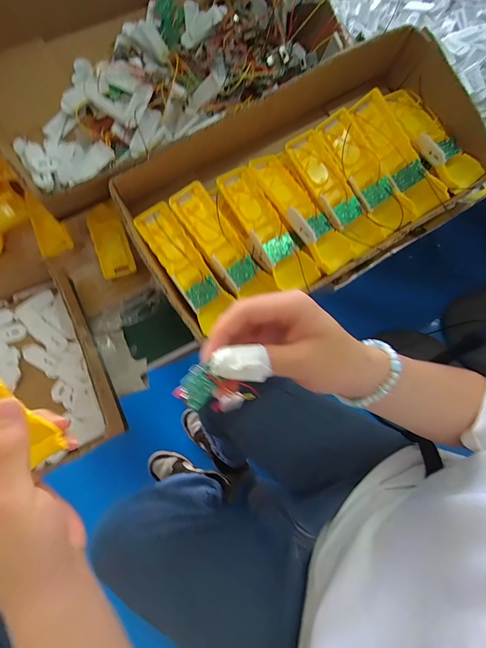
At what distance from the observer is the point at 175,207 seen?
37.0 cm

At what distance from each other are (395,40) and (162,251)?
0.381m

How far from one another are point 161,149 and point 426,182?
313mm

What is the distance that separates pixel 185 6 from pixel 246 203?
0.965ft

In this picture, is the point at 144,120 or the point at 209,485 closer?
the point at 144,120

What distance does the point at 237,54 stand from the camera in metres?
0.403

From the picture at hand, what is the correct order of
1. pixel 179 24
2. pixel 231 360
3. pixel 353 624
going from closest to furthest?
pixel 231 360 → pixel 353 624 → pixel 179 24

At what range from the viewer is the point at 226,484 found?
942mm

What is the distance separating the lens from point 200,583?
0.492 meters

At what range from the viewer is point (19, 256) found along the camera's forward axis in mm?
456

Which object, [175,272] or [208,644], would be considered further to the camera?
[208,644]

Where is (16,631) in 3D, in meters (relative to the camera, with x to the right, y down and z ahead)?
(-0.130, 0.178, 0.189)

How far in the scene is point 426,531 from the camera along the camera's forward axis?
12.17 inches

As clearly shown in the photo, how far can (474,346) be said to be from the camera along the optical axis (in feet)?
3.696

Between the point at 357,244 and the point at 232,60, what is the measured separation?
0.271 meters

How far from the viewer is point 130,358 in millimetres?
409

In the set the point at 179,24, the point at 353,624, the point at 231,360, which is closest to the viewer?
the point at 231,360

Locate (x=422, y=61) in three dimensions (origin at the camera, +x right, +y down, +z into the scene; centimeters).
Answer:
(21.6, -31.7, 39.6)

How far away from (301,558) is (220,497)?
1.659 ft

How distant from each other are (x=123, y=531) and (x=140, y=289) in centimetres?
37.6

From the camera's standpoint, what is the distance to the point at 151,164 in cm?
35.5

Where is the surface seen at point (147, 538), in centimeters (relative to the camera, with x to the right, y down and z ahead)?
(-14.8, 33.2, 50.7)

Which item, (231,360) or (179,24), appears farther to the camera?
(179,24)
